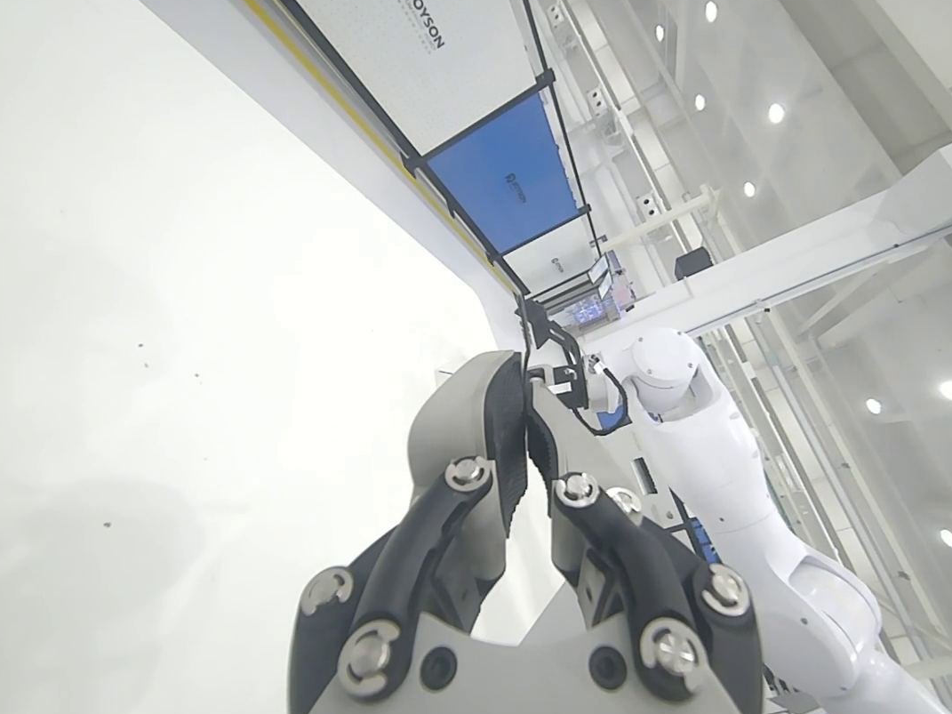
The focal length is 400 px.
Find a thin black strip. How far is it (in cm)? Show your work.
Position in the image: (543, 81)
Edge pixels: (425, 162), (553, 73)
Apparent span = √((553 − 425)² + (162 − 73)²) = 156 px
Physical span ≈ 89.7 cm
Distance = focal length × physical span ÷ apparent span = 400 × 89.7 ÷ 156 = 230.0 cm
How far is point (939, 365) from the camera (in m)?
3.696
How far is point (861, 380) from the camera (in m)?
4.547
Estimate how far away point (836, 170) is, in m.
3.836
